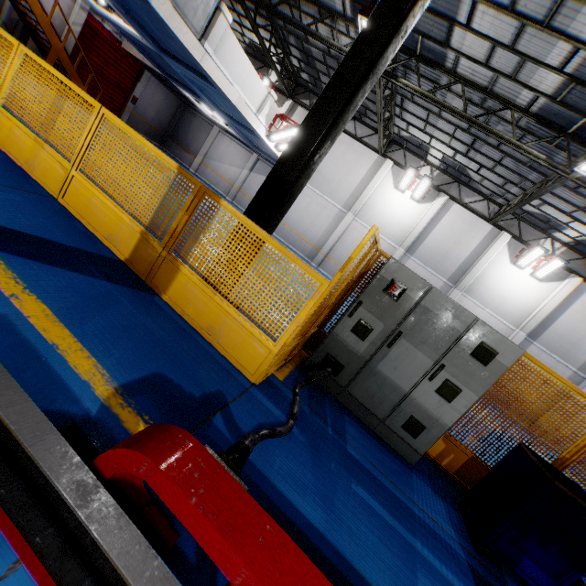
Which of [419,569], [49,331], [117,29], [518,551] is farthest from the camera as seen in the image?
[117,29]

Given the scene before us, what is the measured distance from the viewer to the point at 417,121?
14648 millimetres

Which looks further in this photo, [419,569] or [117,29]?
[117,29]

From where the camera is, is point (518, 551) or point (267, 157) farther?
point (267, 157)

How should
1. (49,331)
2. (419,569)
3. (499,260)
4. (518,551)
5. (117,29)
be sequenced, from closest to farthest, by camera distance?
(49,331)
(419,569)
(518,551)
(117,29)
(499,260)

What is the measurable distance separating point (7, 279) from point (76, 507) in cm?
224

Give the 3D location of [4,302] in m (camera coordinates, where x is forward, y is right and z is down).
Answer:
(2.27, -2.24, 0.07)

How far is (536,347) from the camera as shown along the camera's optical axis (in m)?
16.3

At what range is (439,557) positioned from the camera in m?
2.92

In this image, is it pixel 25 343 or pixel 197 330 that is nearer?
pixel 25 343

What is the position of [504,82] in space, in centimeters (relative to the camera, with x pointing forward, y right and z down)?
(945, 684, -678)

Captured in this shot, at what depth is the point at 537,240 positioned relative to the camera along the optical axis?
1614 cm

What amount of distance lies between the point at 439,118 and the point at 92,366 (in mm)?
16006

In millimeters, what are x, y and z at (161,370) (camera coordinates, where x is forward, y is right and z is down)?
(2711, -1216, 716)

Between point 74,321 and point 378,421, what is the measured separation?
3.99m

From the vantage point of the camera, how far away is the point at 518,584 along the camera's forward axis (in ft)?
11.0

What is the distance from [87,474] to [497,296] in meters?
19.9

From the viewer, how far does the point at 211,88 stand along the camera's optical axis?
1088 centimetres

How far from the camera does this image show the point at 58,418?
1812mm

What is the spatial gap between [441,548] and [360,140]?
20190 mm

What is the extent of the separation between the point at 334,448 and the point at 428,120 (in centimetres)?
1582

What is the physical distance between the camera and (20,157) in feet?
15.0

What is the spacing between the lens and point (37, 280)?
106 inches
